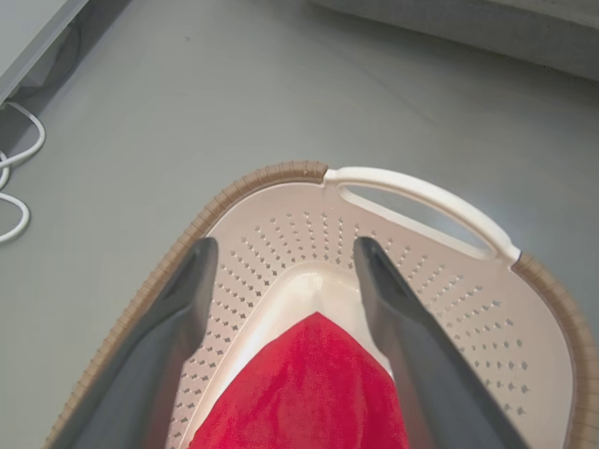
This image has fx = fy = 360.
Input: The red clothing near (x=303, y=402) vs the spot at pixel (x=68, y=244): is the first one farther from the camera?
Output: no
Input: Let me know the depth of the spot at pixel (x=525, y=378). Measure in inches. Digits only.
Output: 8
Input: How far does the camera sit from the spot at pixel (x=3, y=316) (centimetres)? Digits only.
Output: 39
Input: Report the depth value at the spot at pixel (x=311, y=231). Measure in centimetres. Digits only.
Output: 28
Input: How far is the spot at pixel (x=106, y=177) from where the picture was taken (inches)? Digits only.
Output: 17
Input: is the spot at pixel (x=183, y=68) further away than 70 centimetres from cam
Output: no
